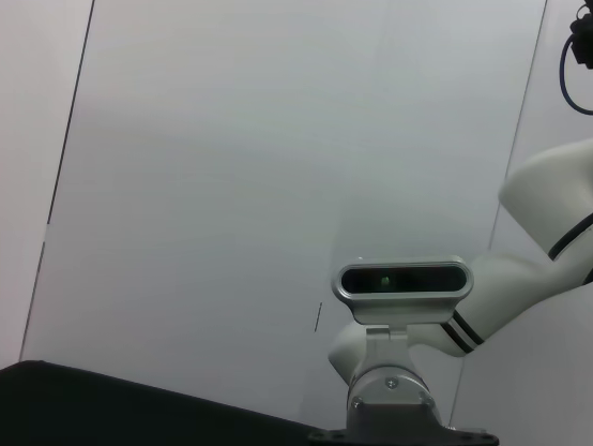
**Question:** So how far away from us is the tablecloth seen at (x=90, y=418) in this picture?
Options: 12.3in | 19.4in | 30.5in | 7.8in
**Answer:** 30.5in

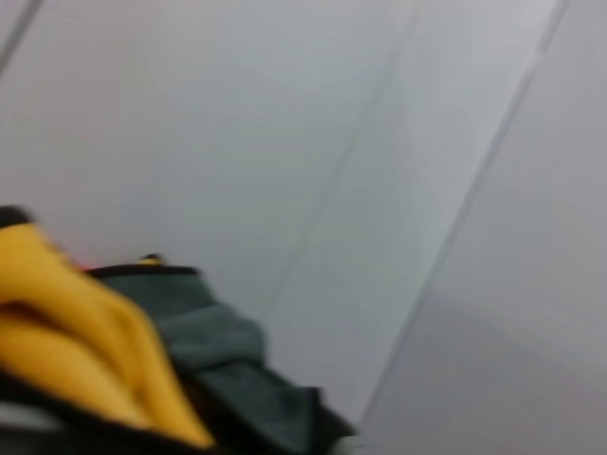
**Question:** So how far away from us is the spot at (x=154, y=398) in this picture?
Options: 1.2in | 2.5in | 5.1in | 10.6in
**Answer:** 10.6in

